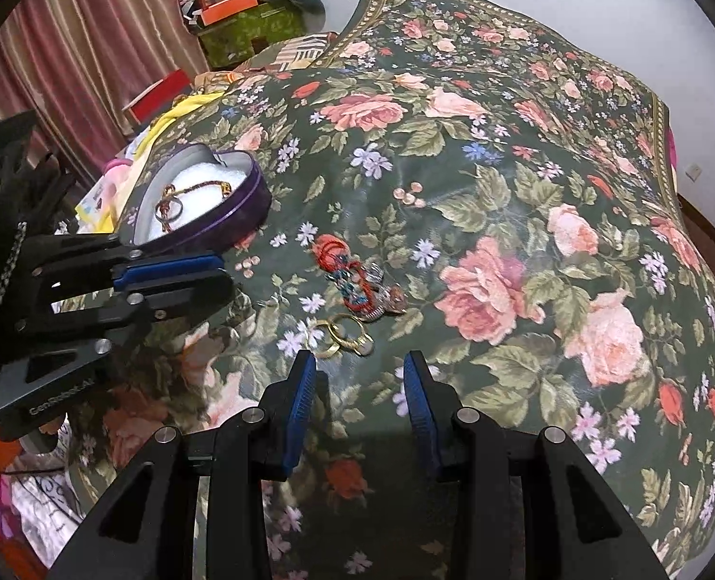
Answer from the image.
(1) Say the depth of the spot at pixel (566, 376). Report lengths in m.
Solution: That's 0.097 m.
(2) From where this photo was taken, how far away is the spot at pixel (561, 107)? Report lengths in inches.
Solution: About 13.4 in from the camera.
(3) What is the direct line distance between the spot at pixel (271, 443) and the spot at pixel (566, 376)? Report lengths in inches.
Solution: Somewhere around 4.5 in.
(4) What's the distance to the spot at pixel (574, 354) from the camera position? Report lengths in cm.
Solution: I'd say 10.1 cm.
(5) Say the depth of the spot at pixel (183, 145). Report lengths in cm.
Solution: Close to 24.8 cm.
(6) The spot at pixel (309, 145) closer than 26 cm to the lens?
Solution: yes
